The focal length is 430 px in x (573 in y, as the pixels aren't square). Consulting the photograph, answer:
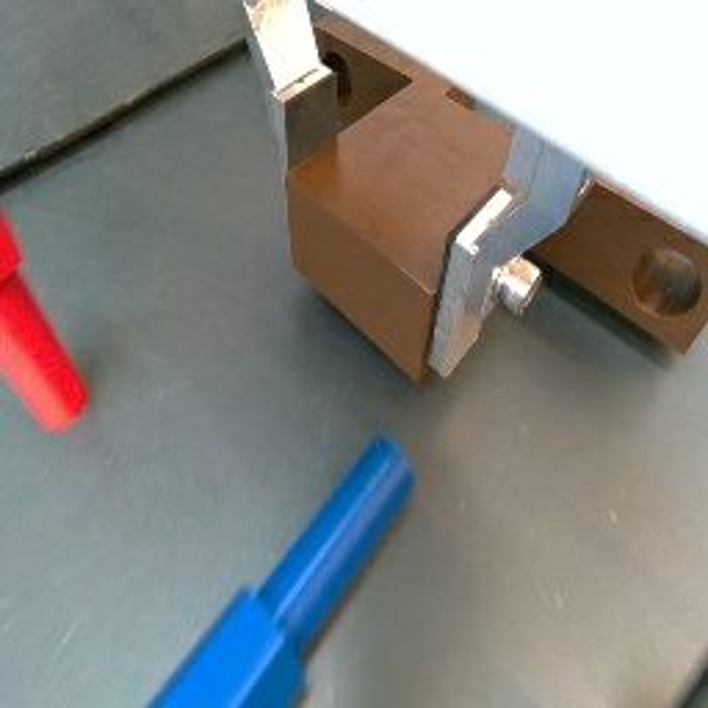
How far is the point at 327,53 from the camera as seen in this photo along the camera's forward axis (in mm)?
227

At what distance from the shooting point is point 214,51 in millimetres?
255

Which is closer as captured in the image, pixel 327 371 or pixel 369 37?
pixel 327 371

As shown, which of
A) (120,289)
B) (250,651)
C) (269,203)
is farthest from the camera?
(269,203)

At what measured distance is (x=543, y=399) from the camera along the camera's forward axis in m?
0.15

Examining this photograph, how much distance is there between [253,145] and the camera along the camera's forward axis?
0.22m

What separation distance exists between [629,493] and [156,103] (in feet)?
0.86

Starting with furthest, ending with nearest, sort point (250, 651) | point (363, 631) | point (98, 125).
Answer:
1. point (98, 125)
2. point (363, 631)
3. point (250, 651)

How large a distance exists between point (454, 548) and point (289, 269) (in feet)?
0.33

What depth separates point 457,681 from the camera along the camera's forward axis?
0.10 m

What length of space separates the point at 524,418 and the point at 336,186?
87 millimetres

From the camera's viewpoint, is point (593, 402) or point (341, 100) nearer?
point (593, 402)

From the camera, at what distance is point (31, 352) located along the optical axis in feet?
0.40

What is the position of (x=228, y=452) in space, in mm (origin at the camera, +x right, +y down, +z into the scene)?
(-37, 22, 135)

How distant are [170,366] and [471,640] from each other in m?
0.11

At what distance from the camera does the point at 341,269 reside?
15.3 centimetres

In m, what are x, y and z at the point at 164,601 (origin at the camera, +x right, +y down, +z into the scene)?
(-0.048, 0.048, 0.113)

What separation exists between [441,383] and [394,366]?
1.7cm

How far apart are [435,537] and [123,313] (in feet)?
0.42

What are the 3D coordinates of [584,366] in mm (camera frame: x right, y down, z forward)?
(85, 2, 153)

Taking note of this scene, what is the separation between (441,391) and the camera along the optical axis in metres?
0.15

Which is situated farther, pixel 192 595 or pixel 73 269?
pixel 73 269

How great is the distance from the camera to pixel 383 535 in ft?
0.40
